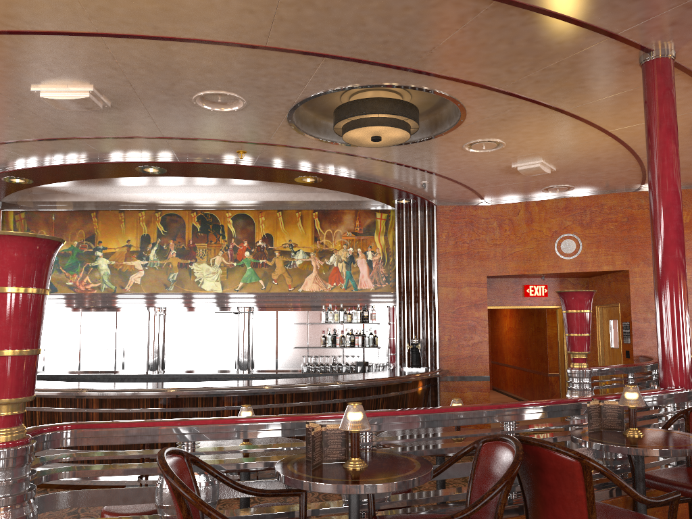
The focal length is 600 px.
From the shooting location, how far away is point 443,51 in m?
4.22

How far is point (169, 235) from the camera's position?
9552 mm

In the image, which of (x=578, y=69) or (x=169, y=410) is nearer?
(x=578, y=69)

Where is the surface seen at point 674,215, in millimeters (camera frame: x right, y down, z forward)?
(2247, -355, 4095)

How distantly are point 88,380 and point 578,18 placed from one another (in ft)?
27.0

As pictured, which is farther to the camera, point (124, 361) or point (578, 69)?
point (124, 361)

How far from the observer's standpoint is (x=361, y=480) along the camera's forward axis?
218 centimetres

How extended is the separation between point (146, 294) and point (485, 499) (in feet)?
26.6

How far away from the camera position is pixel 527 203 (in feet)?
29.7

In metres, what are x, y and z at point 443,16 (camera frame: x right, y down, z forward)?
(0.61, -1.57, 3.74)

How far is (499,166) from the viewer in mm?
7270

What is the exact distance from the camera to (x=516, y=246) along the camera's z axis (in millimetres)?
9086

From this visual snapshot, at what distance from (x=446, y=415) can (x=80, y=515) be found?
4.06 m

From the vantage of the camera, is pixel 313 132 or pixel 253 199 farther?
pixel 253 199

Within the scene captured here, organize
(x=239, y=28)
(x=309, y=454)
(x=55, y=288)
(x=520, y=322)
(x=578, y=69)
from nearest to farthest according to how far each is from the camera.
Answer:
(x=309, y=454), (x=239, y=28), (x=578, y=69), (x=55, y=288), (x=520, y=322)

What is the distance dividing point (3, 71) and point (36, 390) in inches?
134

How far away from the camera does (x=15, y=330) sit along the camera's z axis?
2182 millimetres

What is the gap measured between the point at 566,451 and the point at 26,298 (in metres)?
2.14

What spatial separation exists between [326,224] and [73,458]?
728 cm

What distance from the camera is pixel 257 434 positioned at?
2.69m

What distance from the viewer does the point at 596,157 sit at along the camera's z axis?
691cm

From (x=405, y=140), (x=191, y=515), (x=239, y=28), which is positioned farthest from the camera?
(x=405, y=140)

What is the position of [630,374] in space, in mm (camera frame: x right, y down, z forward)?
(2989, 1124, 6303)
